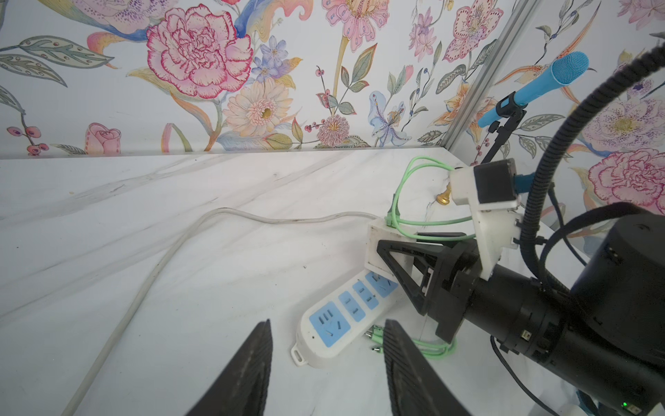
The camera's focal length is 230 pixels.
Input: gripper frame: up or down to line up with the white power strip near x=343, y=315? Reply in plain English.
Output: Move down.
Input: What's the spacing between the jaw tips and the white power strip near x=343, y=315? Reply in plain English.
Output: I estimate 0.172 meters.
